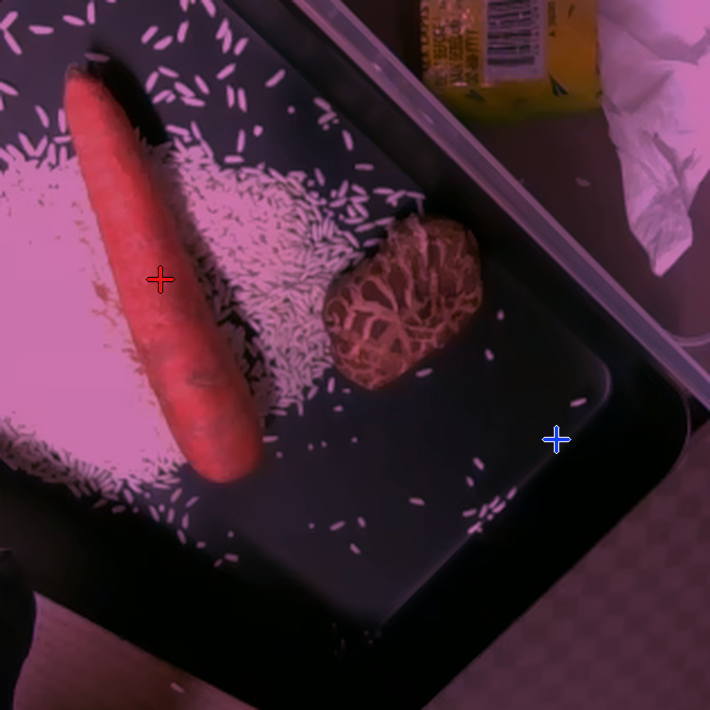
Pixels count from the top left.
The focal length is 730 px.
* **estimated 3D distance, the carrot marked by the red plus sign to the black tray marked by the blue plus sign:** 16.7 centimetres
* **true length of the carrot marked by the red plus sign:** 13.3 centimetres
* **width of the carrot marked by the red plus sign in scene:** 2.4 centimetres
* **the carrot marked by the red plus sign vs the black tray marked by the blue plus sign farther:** the black tray
